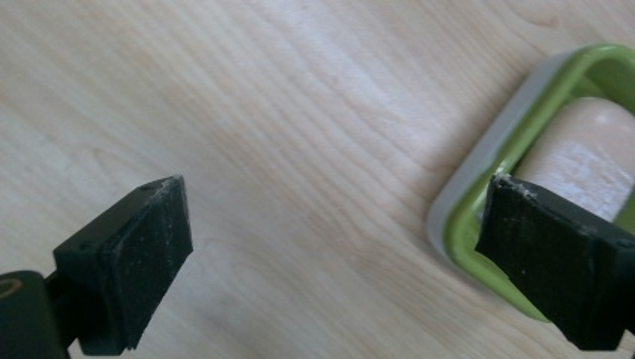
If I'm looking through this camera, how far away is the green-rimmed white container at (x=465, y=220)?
approximately 14.8 cm

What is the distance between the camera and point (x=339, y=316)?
approximately 19.4 cm

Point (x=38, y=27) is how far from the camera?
approximately 16.3 cm

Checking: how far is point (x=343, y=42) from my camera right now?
approximately 17.4 cm

